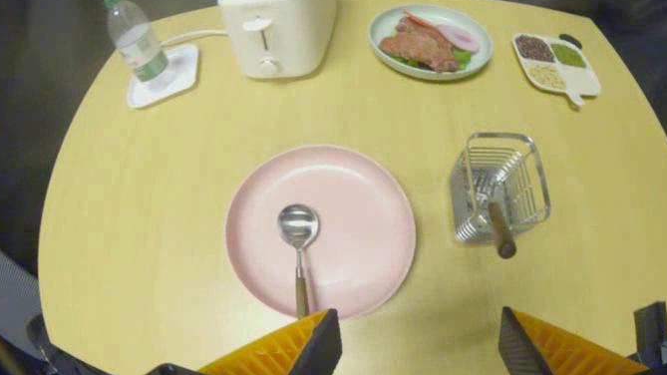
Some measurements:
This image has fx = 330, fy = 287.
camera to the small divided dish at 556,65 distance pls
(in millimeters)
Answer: Its depth is about 438 millimeters.
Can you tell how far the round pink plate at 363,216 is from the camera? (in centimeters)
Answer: That's 35.9 centimeters.
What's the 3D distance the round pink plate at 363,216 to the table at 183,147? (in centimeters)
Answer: About 28.1 centimeters.
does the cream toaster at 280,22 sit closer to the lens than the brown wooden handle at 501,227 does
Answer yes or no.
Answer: No.
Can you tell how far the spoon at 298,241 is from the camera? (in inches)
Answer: That's 13.8 inches.
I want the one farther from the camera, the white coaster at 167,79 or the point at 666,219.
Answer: The white coaster at 167,79 is farther.
